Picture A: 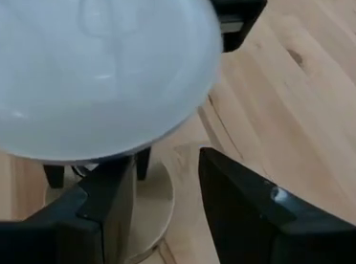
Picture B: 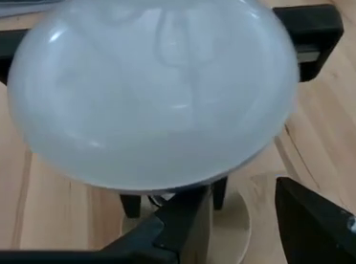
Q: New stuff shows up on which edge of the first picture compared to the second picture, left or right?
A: right
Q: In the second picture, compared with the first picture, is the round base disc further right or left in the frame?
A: right
